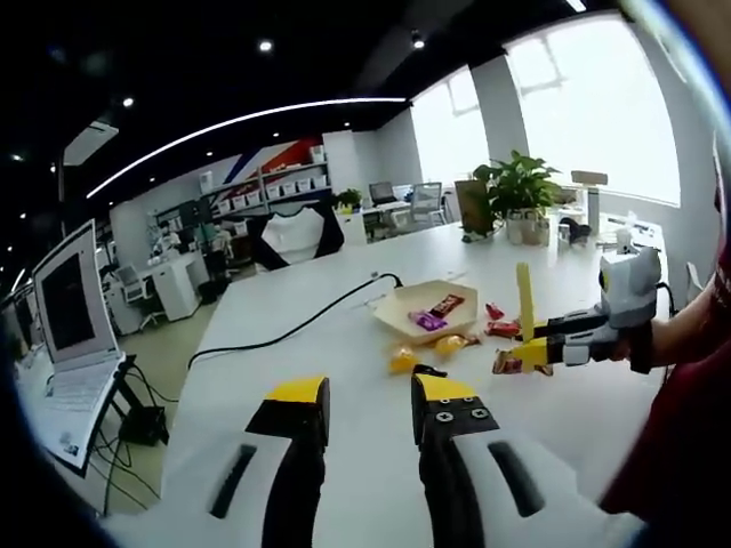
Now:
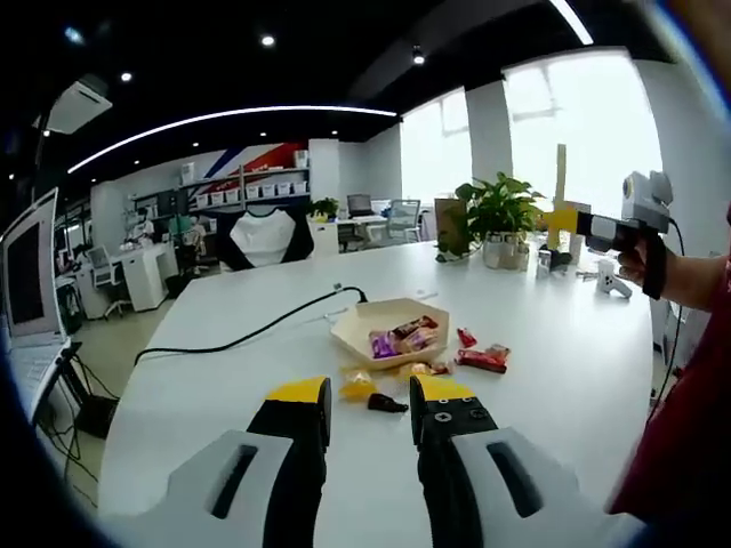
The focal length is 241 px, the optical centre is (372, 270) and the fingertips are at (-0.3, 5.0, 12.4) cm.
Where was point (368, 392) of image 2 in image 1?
[412, 363]
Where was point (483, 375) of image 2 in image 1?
[511, 344]
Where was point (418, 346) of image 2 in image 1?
[451, 321]
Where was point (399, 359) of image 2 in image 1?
[435, 334]
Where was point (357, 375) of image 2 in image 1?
[401, 350]
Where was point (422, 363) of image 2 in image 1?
[456, 335]
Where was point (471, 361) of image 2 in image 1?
[499, 331]
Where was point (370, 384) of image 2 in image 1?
[413, 357]
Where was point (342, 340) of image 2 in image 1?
[384, 322]
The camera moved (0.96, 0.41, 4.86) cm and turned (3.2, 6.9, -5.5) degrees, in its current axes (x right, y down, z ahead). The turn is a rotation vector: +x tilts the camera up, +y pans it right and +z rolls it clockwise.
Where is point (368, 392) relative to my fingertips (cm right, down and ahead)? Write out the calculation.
In image 1: (412, 363)
Lens distortion: too large to triangulate
Depth by eye ≈ 27.7 cm
Right of the camera ≈ -0.6 cm
Down from the camera ≈ 15.4 cm
Offset = (right, down, depth) - fingertips = (-0.6, 15.4, 27.7) - (-0.3, 5.0, 12.4) = (-0.3, 10.4, 15.3) cm
If I closed now, would that point be between the fingertips? no
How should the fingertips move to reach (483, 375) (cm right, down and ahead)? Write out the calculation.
In image 1: (511, 344)
Lens distortion: too large to triangulate
Depth by eye ≈ 30.3 cm
Right of the camera ≈ 16.3 cm
Down from the camera ≈ 15.3 cm
Offset = (right, down, depth) - fingertips = (16.3, 15.3, 30.3) - (-0.3, 5.0, 12.4) = (16.6, 10.3, 17.9) cm
If I closed now, would that point be between the fingertips? no
